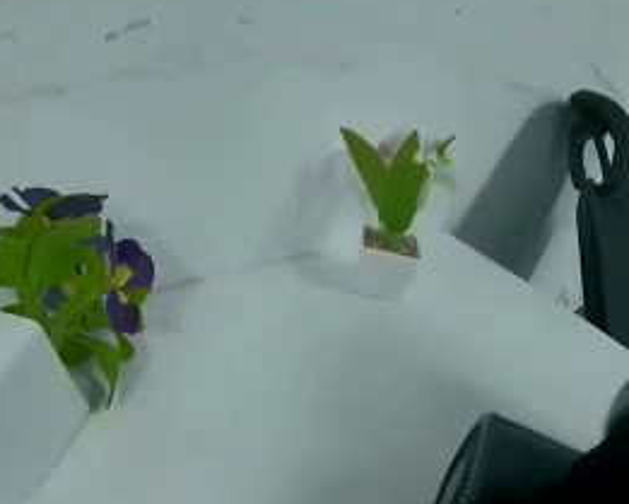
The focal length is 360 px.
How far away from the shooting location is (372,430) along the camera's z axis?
0.626 feet

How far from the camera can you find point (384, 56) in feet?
1.008

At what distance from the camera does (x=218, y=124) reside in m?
0.261

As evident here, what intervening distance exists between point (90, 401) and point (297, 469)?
0.412 ft

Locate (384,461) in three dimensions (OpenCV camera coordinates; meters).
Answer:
(0.034, 0.113, 0.172)

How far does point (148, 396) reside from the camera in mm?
199

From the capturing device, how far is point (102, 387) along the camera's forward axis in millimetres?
200

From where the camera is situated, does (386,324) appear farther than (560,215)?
No

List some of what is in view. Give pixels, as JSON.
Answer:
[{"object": "grey hair dryer barrel", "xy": [490, 471]}]

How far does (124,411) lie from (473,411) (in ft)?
0.706

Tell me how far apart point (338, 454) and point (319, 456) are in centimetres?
1.1

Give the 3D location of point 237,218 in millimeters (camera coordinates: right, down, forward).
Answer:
(-61, -27, 302)

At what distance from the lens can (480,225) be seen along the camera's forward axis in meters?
0.549

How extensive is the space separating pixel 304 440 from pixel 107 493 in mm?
104

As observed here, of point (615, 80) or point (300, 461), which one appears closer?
point (300, 461)

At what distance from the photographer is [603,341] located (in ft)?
0.994

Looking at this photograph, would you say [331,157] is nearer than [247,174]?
No

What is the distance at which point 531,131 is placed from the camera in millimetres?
502
